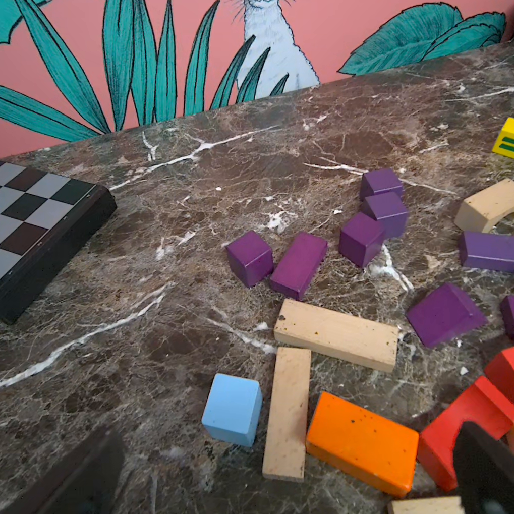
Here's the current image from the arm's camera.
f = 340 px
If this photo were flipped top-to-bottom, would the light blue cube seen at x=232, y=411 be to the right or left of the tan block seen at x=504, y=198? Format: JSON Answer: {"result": "left"}
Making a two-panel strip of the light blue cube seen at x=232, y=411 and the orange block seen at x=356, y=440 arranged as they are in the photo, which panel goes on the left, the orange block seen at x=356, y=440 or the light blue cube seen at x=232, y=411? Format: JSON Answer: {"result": "the light blue cube"}
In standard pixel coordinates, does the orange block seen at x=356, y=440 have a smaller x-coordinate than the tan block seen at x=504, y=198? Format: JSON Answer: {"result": "yes"}
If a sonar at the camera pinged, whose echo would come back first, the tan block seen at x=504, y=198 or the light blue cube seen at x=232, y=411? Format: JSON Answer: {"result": "the light blue cube"}
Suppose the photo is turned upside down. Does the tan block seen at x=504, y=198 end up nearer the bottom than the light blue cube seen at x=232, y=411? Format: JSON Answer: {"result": "yes"}
